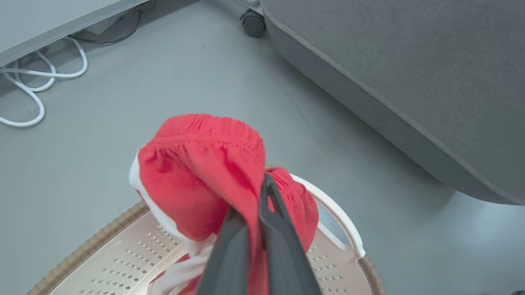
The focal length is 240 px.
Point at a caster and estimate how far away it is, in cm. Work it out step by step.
Location: (253, 22)
Endpoints: (241, 16), (264, 31)
Span in pixels = √((264 - 241)² + (31 - 16)²) = 27 px
Actual span ≈ 6.2 cm
Depth = focal length · actual span / span in pixels = 240 · 6.2 / 27 = 55.1 cm
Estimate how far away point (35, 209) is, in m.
0.332
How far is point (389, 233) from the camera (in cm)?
39.3
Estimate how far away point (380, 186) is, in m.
0.429
